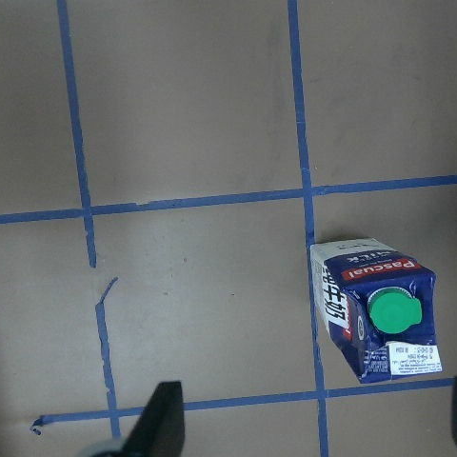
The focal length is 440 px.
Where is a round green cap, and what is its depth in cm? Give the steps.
Pixel: (395, 309)
Opposite edges: (368, 310), (421, 310)
Apparent span = 421 - 368 = 53 px
Physical span ≈ 3.7 cm
Depth = focal length × physical span / apparent span = 440 × 3.7 / 53 = 30.7 cm
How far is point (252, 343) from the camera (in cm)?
51.6
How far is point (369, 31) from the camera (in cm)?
47.7
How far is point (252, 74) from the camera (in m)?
0.479
